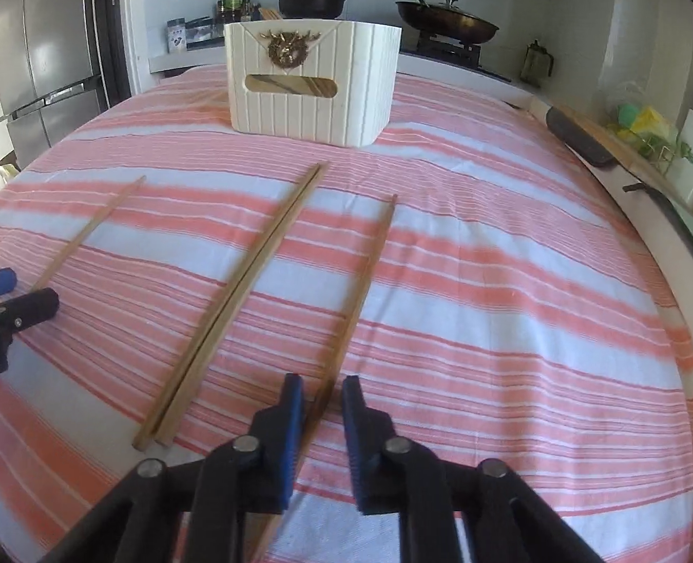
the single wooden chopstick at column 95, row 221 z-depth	18 cm
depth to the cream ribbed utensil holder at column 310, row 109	26 cm
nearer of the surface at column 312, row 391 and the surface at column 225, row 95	the surface at column 312, row 391
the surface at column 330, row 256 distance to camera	18 cm
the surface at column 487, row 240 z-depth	21 cm
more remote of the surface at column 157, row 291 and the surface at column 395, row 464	the surface at column 157, row 291
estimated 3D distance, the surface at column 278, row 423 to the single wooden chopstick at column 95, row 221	22 cm
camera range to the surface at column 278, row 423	8 cm
